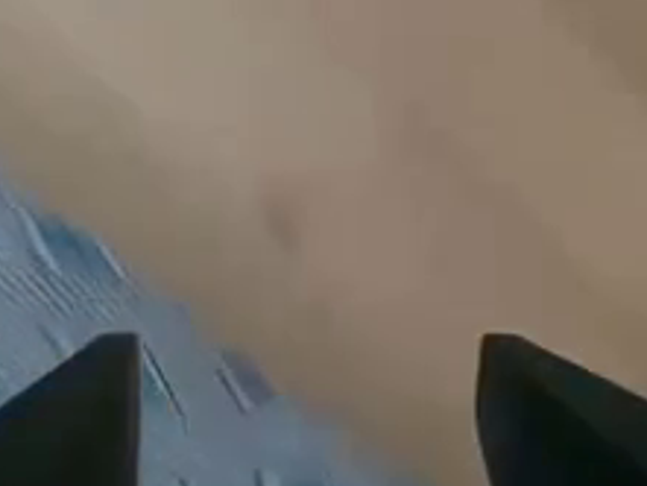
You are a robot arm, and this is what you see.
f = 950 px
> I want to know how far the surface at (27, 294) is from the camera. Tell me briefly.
It's about 19.4 cm away.
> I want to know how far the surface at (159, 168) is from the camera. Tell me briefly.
It's about 20.7 cm away.
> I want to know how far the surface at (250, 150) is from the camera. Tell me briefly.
It's about 21.6 cm away.
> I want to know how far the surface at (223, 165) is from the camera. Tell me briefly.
It's about 21.3 cm away.
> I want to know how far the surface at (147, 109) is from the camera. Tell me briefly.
It's about 20.7 cm away.
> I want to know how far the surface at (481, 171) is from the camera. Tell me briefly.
It's about 24.0 cm away.
